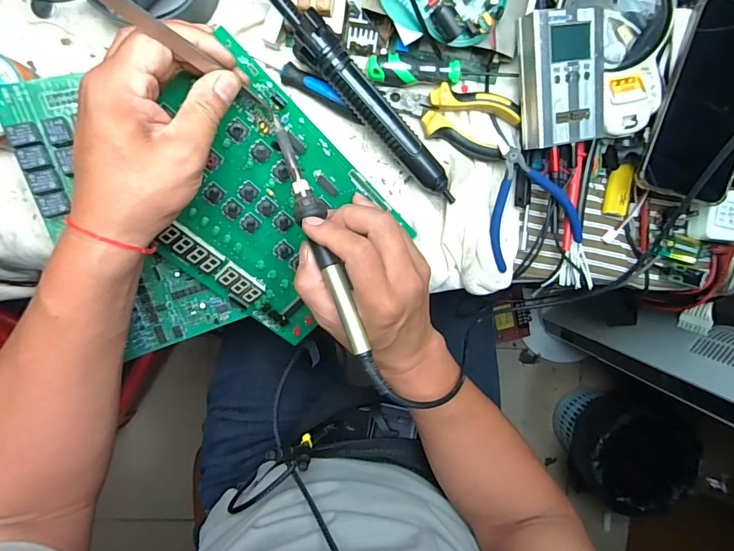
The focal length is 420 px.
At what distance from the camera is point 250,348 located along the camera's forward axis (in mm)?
537

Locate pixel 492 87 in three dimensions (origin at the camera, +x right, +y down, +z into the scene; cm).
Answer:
(11.4, -17.1, 38.5)

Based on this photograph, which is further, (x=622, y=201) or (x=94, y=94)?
(x=622, y=201)

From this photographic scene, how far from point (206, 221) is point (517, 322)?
84.1cm

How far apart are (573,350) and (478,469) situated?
0.875 metres

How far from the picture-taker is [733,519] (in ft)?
3.659

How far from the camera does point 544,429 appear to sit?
117.3cm

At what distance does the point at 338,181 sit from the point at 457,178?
0.110 m

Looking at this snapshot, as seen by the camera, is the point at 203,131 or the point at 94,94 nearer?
the point at 94,94

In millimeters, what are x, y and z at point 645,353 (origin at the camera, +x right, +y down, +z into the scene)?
(483, 136, 733)

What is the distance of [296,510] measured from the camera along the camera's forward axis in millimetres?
366

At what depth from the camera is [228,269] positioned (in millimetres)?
355

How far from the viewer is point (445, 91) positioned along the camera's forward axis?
1.191ft

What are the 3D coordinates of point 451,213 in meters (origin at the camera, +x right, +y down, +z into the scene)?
(0.077, -0.056, 0.386)

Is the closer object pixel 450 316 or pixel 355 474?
pixel 355 474

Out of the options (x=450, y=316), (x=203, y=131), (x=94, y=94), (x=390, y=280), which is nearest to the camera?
(x=94, y=94)

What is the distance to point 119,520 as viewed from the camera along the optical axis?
3.109 feet

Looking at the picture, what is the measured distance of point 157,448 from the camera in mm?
1009

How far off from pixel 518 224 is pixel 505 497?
0.811 ft

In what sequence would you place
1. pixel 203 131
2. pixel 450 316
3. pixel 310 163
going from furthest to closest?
pixel 450 316 → pixel 310 163 → pixel 203 131

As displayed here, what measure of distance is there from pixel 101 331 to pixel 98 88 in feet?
0.480

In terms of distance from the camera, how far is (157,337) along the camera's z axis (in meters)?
0.365

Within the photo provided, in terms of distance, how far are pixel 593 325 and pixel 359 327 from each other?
714 mm
